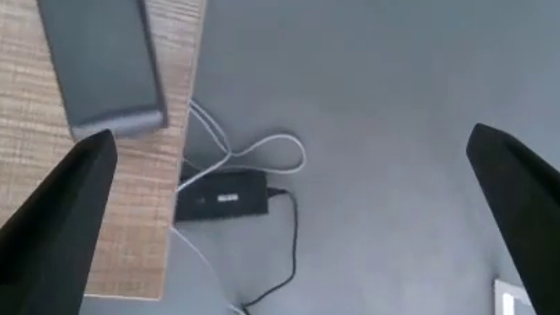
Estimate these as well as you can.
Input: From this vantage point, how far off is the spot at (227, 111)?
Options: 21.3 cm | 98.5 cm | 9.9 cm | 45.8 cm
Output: 98.5 cm
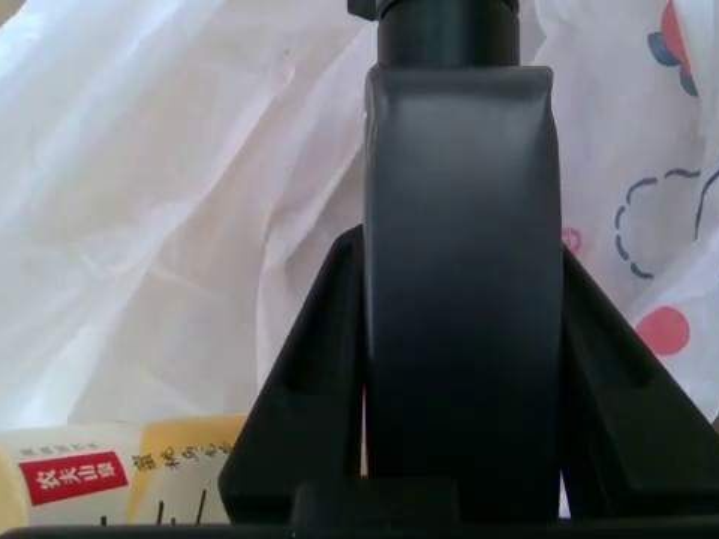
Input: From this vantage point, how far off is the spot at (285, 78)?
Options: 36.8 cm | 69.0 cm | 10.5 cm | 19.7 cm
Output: 19.7 cm
